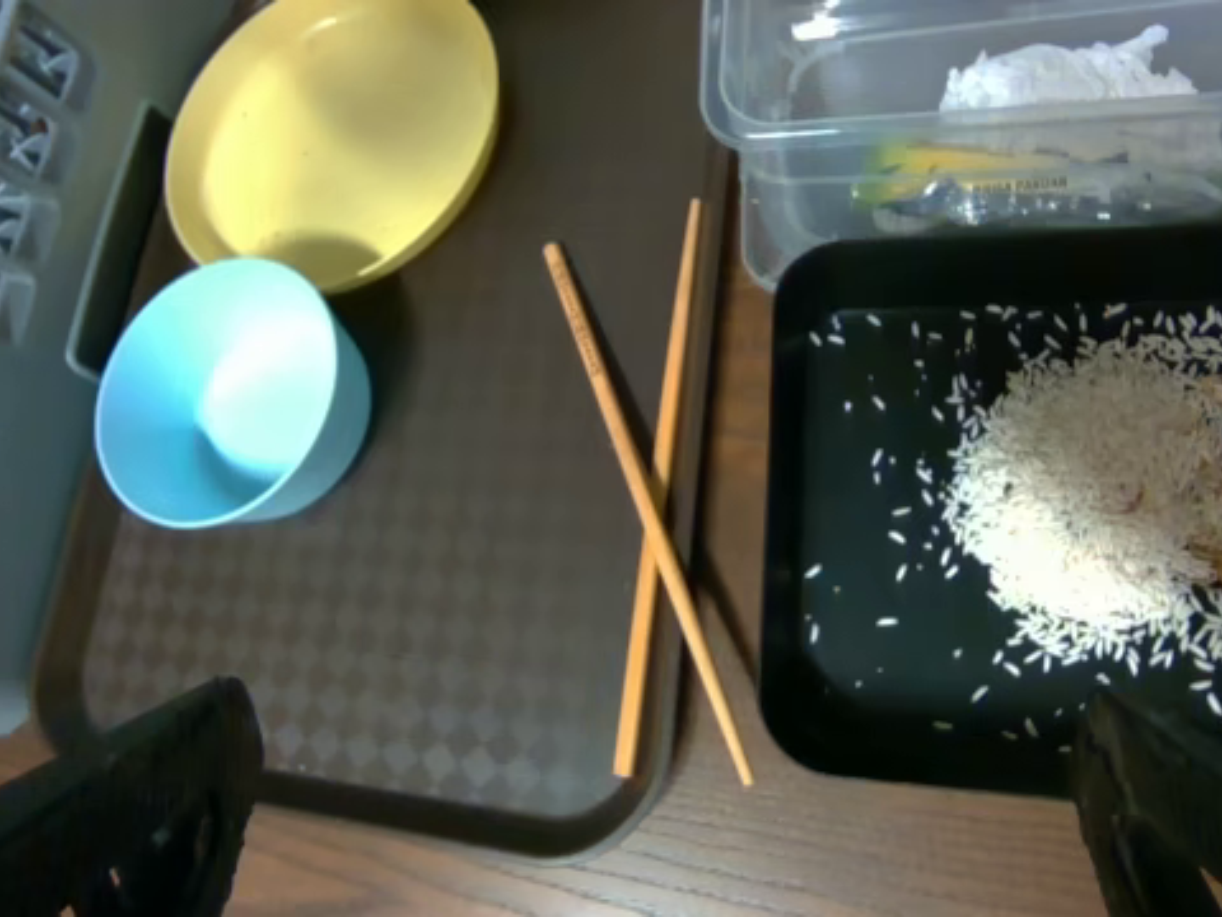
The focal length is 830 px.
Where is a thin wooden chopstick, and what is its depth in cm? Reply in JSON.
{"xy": [637, 475], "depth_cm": 33.1}
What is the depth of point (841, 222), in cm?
31.3
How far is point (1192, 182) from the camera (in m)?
0.26
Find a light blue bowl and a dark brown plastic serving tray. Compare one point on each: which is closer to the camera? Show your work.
Light blue bowl: pixel (235, 396), depth ≈ 39.5 cm
Dark brown plastic serving tray: pixel (869, 686), depth ≈ 29.8 cm
Comparison: 29.8 < 39.5
Closer to the camera: dark brown plastic serving tray
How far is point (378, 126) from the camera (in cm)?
41.7
